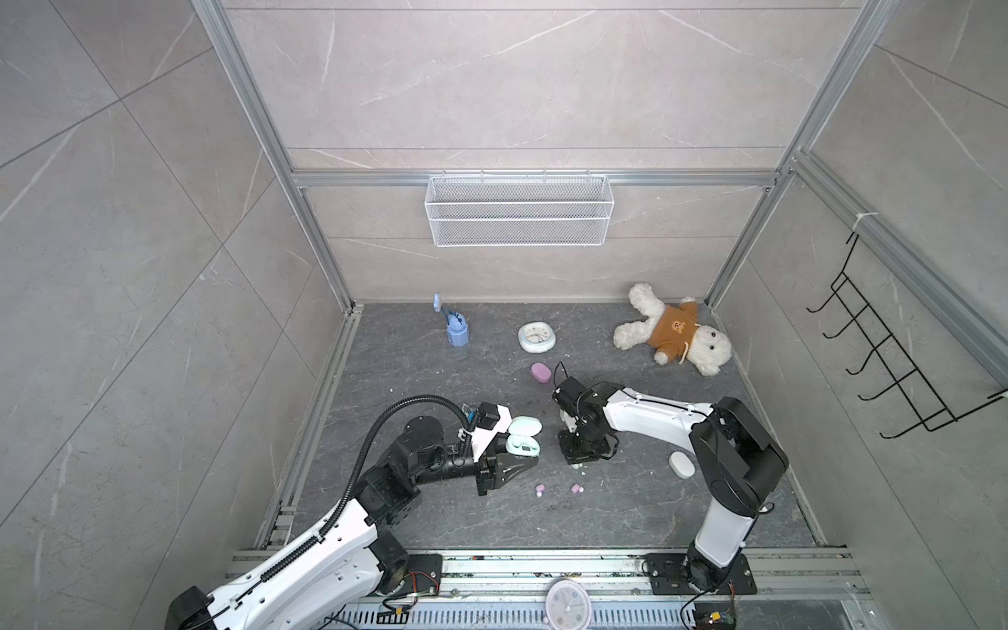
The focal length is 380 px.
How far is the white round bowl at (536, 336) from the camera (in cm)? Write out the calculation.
True size: about 11.1 cm
Edge pixels: (517, 336), (556, 336)
Size in pixels = 556 - 517 = 39 px
Depth = focal length * true size / size in pixels = 380 * 11.1 / 39 = 108.2 cm
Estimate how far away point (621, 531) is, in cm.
80.7
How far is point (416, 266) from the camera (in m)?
1.141
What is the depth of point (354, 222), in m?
1.042
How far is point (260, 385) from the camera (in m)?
0.848
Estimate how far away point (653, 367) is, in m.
1.075
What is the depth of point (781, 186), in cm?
94.1
